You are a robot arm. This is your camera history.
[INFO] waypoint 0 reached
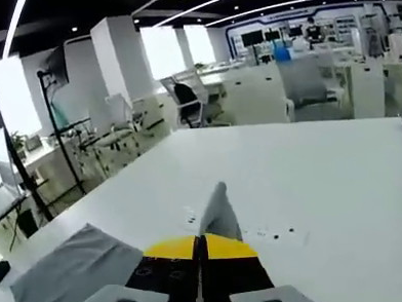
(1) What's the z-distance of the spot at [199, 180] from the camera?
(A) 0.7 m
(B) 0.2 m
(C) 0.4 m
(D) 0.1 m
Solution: (A)
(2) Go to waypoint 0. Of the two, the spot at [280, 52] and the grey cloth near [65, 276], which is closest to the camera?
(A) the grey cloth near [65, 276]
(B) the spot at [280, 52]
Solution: (A)
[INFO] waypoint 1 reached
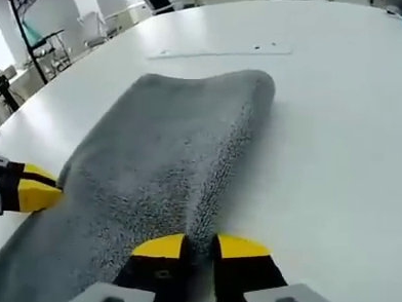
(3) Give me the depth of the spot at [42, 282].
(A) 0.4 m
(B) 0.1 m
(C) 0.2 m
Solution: (B)
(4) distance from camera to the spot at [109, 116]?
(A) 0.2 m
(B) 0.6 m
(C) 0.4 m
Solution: (A)
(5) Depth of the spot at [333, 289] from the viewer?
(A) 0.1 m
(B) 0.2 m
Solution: (A)
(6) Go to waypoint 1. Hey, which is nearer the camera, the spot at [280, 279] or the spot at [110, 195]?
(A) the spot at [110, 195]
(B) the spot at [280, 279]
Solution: (B)
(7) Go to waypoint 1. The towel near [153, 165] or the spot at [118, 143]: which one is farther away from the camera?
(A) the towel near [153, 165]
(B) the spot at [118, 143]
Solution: (B)
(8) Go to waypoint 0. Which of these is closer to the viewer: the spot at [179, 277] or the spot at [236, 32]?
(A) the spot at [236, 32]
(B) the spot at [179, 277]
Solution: (B)
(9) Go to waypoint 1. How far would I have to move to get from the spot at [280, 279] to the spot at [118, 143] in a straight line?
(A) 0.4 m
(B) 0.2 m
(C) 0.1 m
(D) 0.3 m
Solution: (B)
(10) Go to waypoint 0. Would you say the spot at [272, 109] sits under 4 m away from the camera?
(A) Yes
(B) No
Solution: (A)
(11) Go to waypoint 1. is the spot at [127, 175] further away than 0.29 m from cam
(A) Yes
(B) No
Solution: (B)
